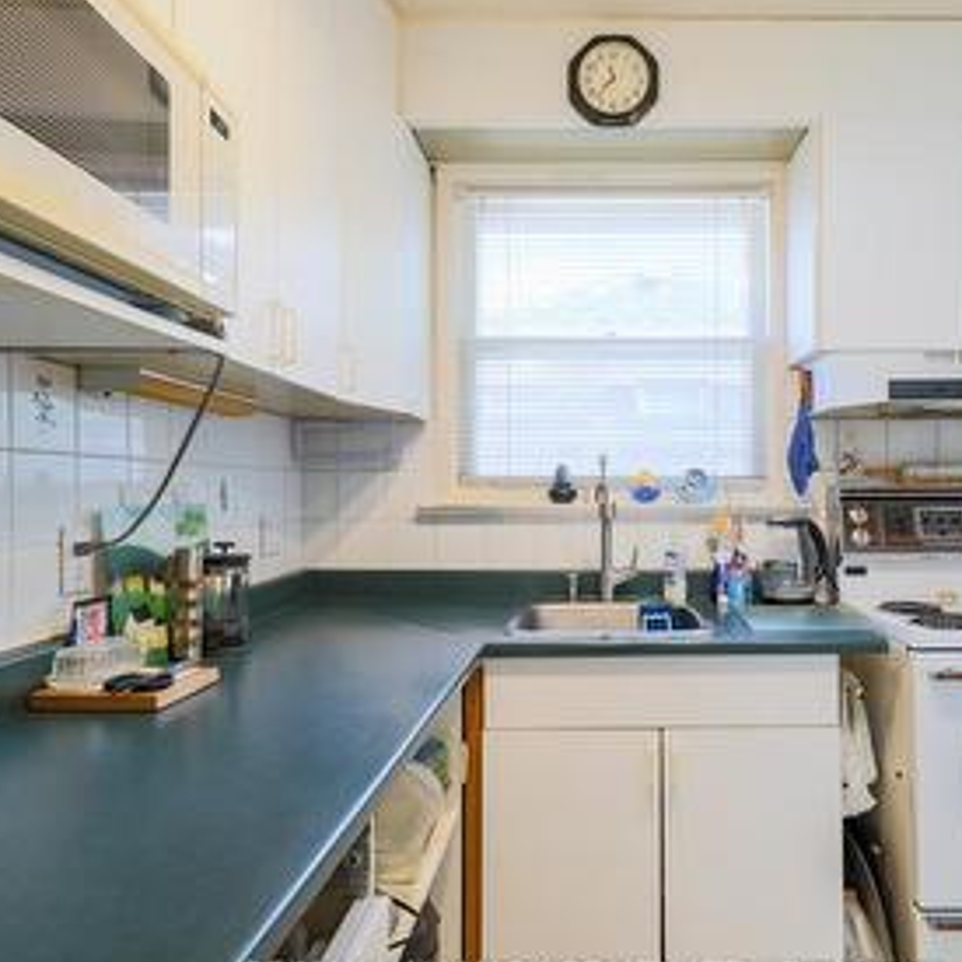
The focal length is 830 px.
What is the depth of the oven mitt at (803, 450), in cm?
238.7
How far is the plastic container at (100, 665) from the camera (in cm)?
132.3
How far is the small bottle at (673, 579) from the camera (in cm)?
234.3
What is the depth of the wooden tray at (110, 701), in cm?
126.8
